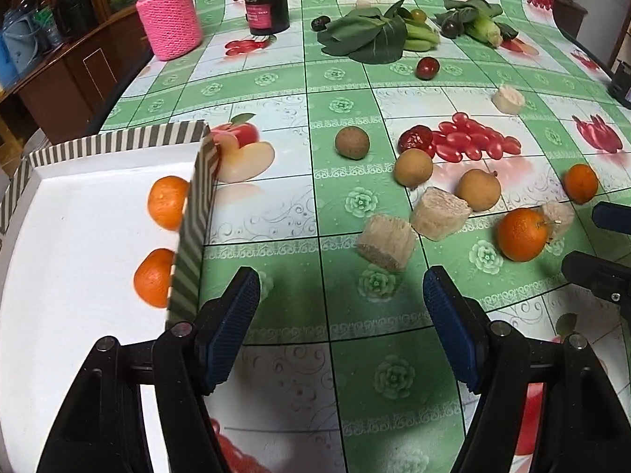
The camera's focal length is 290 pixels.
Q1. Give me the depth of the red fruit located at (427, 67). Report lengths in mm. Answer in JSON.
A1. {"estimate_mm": 246}

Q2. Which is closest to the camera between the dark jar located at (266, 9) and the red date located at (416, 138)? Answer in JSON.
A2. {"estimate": "red date"}

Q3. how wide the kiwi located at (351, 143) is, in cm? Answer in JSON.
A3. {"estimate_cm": 2.3}

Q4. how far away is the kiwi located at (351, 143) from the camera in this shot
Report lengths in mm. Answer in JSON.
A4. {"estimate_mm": 185}

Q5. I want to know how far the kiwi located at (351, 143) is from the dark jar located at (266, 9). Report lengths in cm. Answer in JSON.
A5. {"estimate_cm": 25.4}

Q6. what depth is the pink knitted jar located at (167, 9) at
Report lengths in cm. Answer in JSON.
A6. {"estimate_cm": 25.6}

